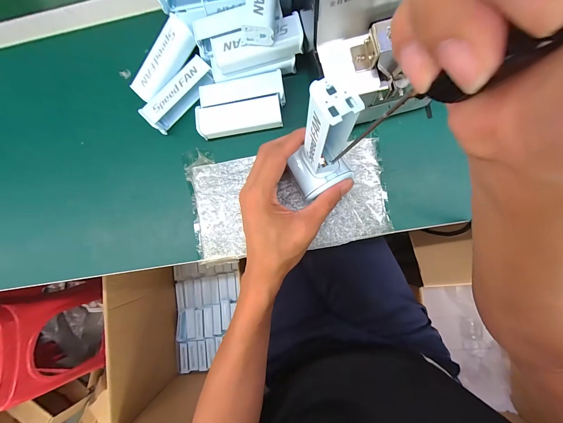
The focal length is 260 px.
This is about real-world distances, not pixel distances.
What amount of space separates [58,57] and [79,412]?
126.4cm

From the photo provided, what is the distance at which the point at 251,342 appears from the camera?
283mm

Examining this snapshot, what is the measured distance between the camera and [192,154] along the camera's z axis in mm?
335

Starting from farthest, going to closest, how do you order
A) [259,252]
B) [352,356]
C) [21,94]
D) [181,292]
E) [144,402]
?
[181,292] → [144,402] → [21,94] → [352,356] → [259,252]

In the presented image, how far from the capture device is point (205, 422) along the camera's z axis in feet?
0.977

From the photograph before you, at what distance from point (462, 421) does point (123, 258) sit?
3.138 ft

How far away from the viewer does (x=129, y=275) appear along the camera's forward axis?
0.731 meters

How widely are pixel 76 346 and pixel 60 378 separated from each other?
33.6 centimetres

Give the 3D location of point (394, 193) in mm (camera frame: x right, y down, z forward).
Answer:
(132, -21, 303)

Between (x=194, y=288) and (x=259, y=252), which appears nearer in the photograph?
(x=259, y=252)

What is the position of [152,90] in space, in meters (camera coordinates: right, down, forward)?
(-0.161, -0.150, 0.323)

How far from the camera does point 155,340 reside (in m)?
0.819

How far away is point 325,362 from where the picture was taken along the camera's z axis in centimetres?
39.0

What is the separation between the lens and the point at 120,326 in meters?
0.686

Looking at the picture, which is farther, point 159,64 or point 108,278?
point 108,278

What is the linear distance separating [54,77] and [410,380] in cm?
90.8

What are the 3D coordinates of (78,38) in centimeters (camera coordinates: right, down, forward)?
(-50.4, -42.8, 64.5)

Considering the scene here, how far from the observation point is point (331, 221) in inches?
11.98

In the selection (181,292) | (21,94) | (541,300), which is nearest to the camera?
(541,300)

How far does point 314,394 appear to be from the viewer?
352mm

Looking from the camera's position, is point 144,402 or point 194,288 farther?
point 194,288

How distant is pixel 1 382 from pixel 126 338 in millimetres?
306

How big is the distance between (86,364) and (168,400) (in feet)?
1.093
